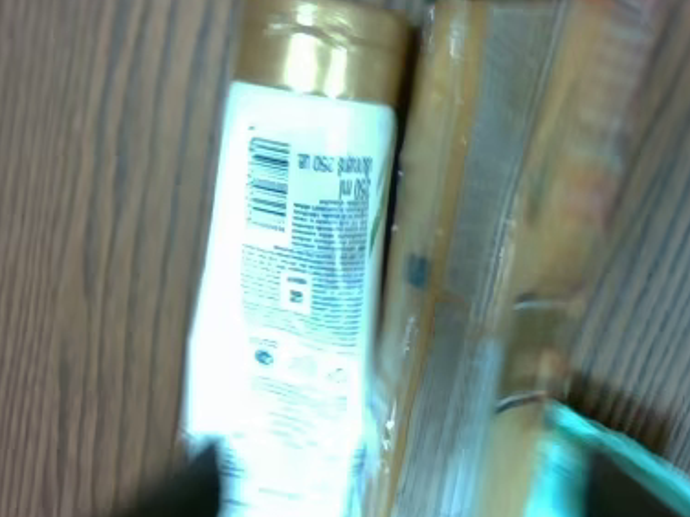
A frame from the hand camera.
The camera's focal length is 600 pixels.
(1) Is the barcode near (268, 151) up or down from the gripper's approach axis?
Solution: Up.
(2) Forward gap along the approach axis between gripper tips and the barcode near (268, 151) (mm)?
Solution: 86 mm.
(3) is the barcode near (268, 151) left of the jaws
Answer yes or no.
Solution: Yes.
